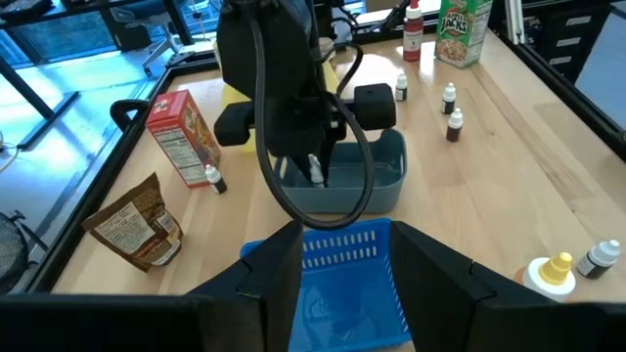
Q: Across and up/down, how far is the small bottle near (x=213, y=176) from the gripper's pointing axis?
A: Shift 15.1 cm to the left and 8.8 cm down.
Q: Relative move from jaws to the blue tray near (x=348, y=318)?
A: 2.1 cm to the right, 17.6 cm down and 14.6 cm forward.
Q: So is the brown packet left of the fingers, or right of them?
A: My answer: left.
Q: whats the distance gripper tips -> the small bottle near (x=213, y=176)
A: approx 35.6 cm
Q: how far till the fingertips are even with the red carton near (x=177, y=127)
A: 29.6 cm ahead.
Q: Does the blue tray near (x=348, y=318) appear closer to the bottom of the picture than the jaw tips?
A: Yes.
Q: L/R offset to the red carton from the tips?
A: Maybe 18.5 cm to the left.
